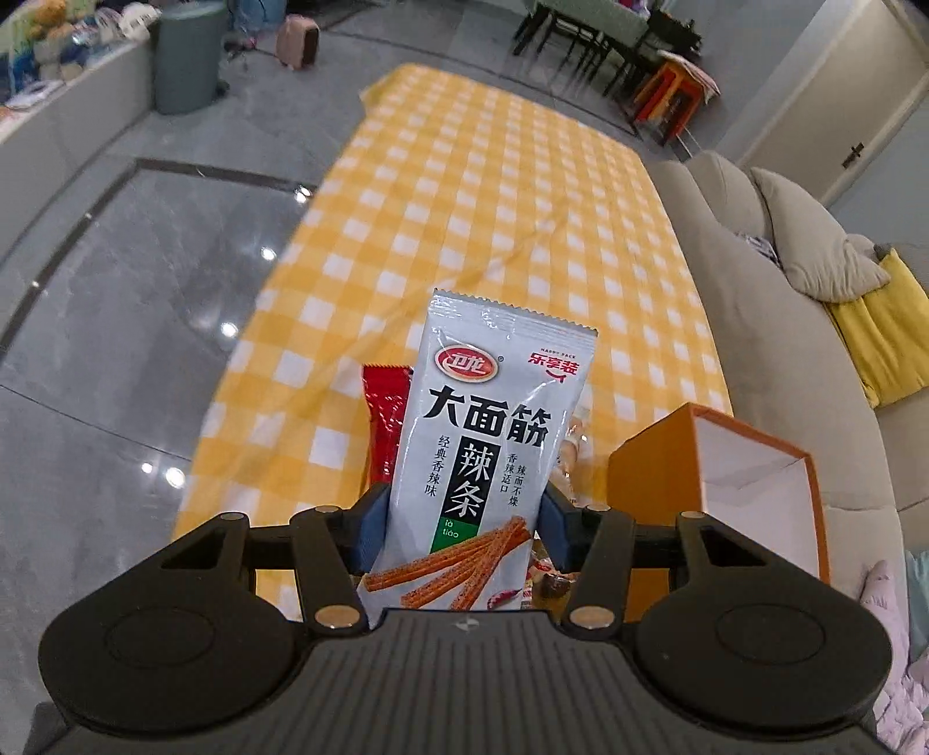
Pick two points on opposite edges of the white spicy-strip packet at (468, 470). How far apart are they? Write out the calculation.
True size ≈ 4.4 cm
Opposite edges: (398, 453), (543, 489)
Size in pixels = √((543 - 398)² + (489 - 453)²) = 149 px
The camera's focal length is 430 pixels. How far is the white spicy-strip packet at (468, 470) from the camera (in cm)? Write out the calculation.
Distance from the camera = focal length · true size / size in pixels = 430 · 4.4 / 149 = 12.7 cm
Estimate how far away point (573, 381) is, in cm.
12.0
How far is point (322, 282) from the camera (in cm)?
38.4
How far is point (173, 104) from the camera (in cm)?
97.9
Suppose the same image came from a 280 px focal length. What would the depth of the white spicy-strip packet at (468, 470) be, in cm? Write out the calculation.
Distance from the camera = focal length · true size / size in pixels = 280 · 4.4 / 149 = 8.3 cm
